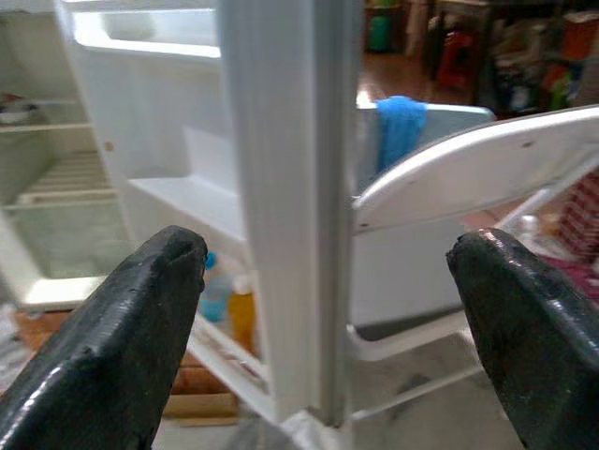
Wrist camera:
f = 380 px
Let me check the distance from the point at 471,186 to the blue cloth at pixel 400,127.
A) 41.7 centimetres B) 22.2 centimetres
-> A
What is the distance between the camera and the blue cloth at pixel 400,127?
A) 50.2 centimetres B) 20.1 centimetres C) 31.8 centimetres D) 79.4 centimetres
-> D
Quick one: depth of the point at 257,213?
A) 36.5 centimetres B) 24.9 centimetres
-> A
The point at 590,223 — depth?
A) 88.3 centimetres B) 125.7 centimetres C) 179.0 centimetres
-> B
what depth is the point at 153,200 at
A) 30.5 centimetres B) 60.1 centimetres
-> B
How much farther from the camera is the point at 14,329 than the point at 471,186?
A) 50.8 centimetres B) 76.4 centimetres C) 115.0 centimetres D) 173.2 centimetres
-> B
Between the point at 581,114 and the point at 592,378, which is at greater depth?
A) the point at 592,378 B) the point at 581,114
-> B
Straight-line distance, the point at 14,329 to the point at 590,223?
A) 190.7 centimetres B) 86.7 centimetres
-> A
